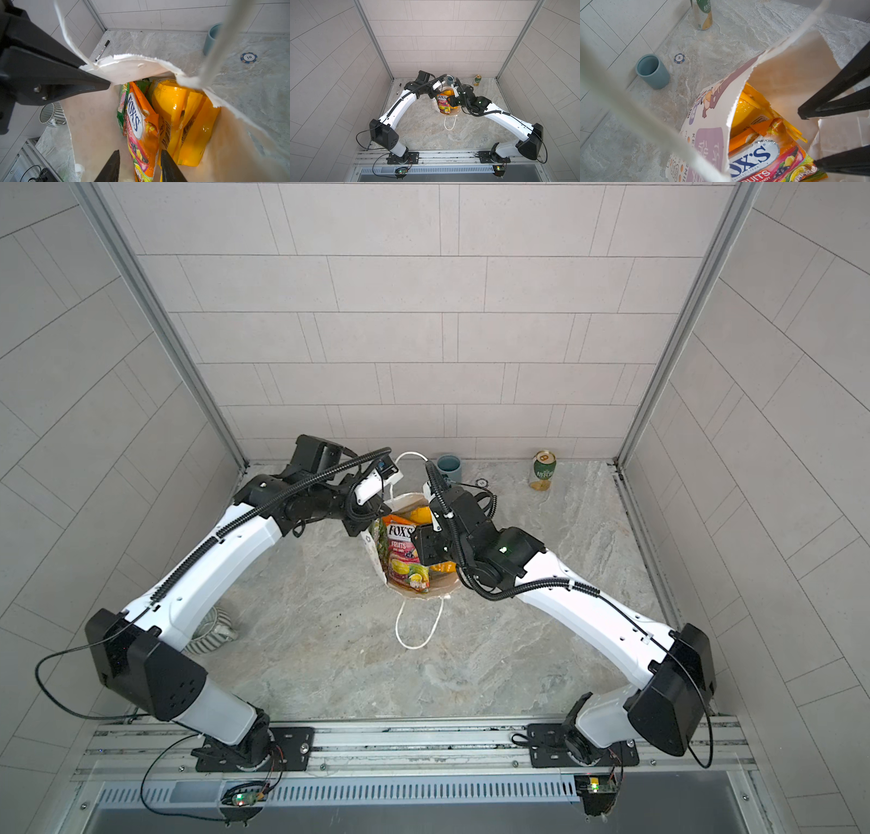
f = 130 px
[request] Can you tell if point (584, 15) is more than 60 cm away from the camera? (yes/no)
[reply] No.
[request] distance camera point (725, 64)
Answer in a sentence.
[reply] Point (725, 64) is at a depth of 47 cm.
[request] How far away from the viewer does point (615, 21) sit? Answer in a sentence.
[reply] The camera is separated from point (615, 21) by 39 cm.
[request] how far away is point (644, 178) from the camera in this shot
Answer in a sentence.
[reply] In this image, the depth of point (644, 178) is roughly 31 cm.
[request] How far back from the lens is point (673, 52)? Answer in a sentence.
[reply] The distance between the lens and point (673, 52) is 50 cm.
